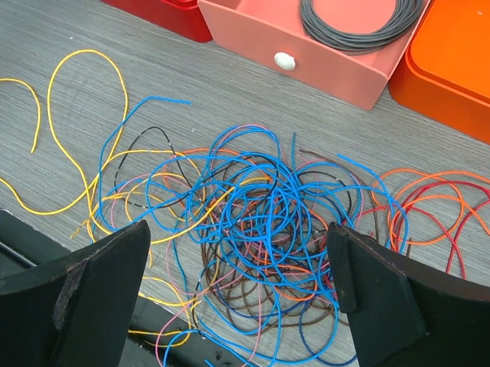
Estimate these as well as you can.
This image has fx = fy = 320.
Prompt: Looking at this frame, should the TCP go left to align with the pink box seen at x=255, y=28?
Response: no

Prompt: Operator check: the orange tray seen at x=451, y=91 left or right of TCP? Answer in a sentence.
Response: For the orange tray seen at x=451, y=91, it's right.

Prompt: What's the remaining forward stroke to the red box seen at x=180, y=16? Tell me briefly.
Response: Looks like 26.0 cm.

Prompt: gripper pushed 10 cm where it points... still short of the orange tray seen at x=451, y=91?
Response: yes

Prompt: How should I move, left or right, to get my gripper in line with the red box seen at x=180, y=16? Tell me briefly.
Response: Left, as far as I can tell.

